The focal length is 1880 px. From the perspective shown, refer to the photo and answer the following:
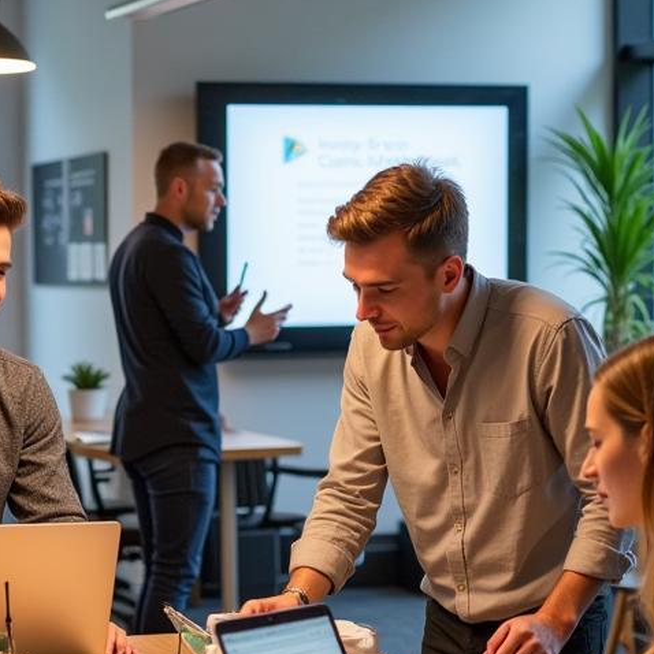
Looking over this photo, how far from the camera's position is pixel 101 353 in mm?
8860

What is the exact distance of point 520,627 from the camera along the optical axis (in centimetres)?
294

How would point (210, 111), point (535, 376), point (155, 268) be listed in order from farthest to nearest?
point (210, 111), point (155, 268), point (535, 376)

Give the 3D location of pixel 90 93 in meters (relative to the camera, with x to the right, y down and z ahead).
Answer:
(-1.12, -1.10, 8.87)

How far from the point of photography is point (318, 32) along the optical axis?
8.47 m

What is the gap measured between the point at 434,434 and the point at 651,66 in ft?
19.1

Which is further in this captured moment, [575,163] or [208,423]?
[575,163]

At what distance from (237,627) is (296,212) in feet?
20.1

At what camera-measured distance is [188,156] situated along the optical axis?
6.50m

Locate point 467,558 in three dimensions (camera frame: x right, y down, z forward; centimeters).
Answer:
(24, 41, 331)

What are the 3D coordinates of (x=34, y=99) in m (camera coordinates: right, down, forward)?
(-1.53, -1.20, 9.85)

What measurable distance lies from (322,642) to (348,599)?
19.3 feet

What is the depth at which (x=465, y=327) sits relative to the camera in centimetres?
332

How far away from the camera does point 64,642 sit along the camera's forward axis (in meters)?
3.24

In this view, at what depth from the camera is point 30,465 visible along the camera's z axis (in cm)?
346

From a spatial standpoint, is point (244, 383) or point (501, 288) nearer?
point (501, 288)

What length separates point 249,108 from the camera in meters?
8.32

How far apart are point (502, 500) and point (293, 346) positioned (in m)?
5.16

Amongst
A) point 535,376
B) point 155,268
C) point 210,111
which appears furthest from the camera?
point 210,111

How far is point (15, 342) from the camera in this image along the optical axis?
10.3m

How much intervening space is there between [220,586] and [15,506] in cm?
412

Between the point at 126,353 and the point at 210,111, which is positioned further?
the point at 210,111

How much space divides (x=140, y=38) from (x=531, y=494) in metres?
5.37
